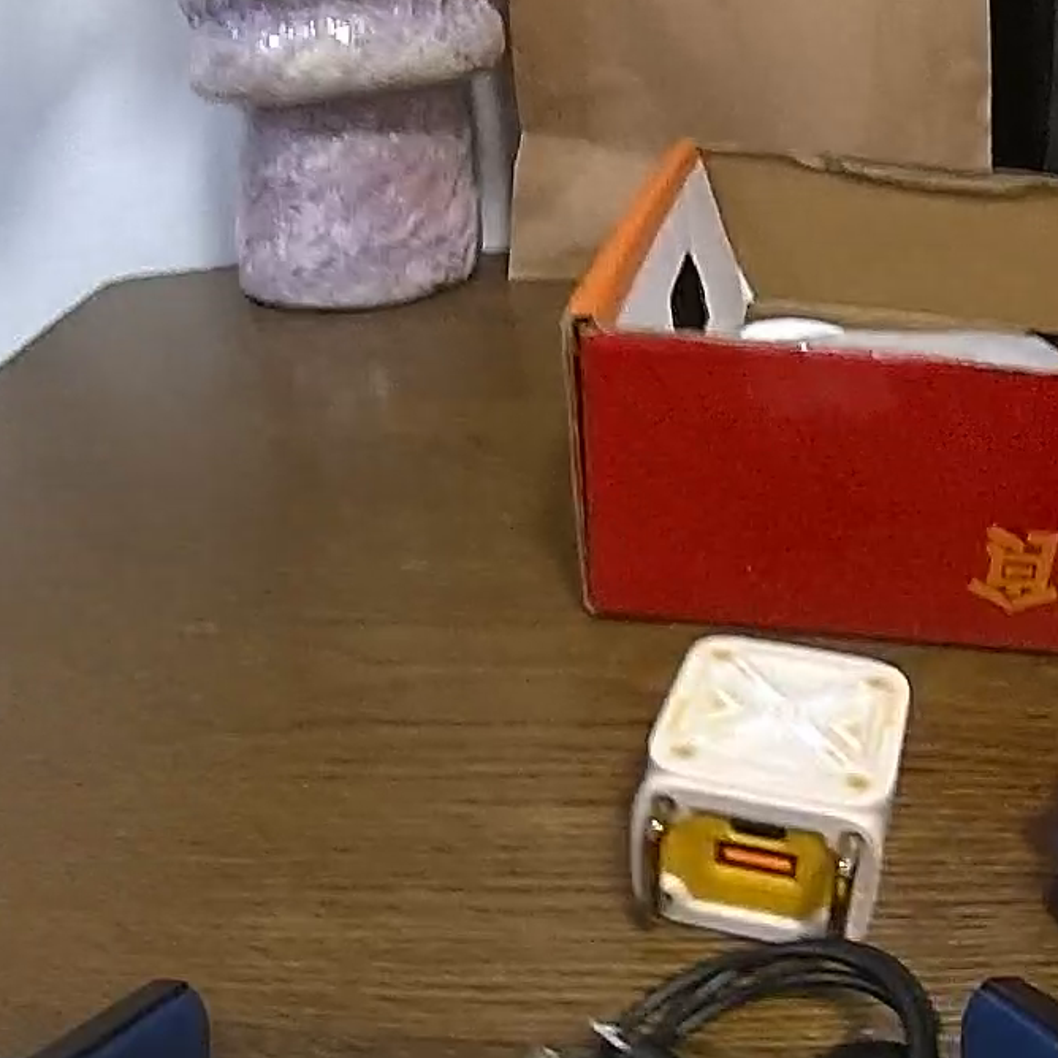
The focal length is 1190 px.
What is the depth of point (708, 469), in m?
0.244
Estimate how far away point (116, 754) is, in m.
0.240
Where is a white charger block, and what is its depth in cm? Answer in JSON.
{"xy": [773, 745], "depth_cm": 18.5}
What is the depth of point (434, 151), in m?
0.452
